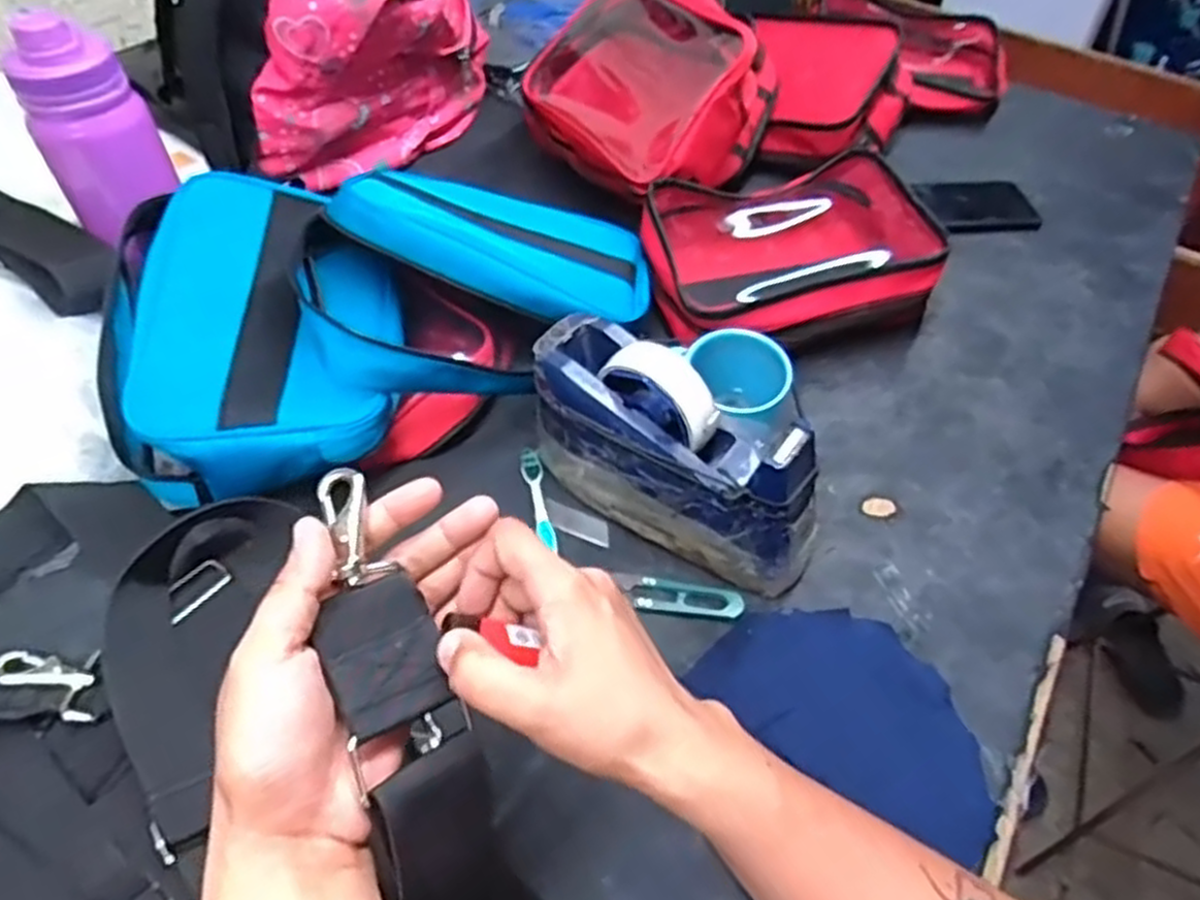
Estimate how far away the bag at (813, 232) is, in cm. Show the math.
Endpoints: (652, 279), (946, 232)
Actual size ≈ 26.3 cm
Size in the image = √((946 - 652)² + (279 - 232)²) = 298 px
Focal length ≈ 790 px
Depth = focal length · actual size / size in the image = 790 · 26.3 / 298 = 69.7 cm
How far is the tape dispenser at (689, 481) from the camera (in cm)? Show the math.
Endpoints: (538, 451), (816, 451)
Actual size ≈ 18.5 cm
Size in the image = 816 - 538 = 278 px
Depth = focal length · actual size / size in the image = 790 · 18.5 / 278 = 52.6 cm
